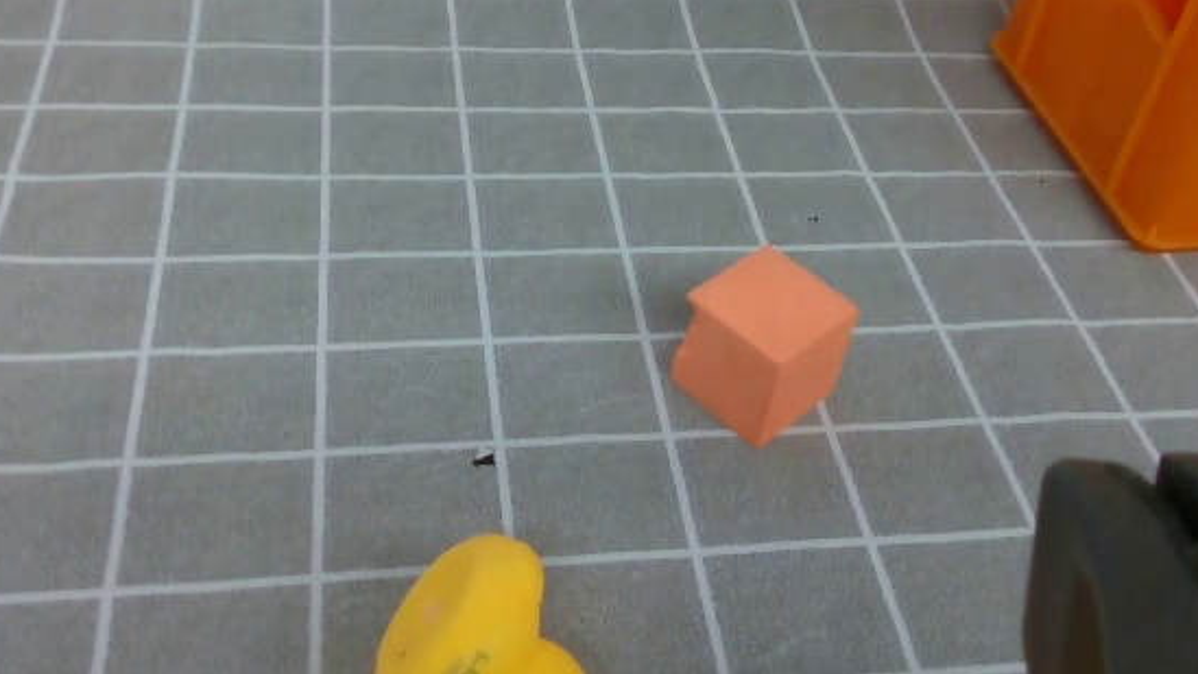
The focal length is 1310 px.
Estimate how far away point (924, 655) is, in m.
0.359
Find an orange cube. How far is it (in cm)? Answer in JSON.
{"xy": [764, 341], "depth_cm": 38.9}
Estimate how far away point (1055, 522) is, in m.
0.107
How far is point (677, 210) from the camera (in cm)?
49.1
